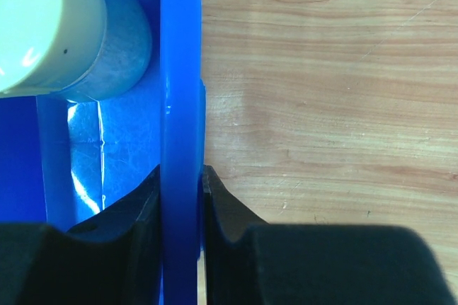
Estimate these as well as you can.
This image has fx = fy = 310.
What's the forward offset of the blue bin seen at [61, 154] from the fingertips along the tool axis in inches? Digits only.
1.1
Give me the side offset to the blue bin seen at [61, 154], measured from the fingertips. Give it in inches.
3.0 left
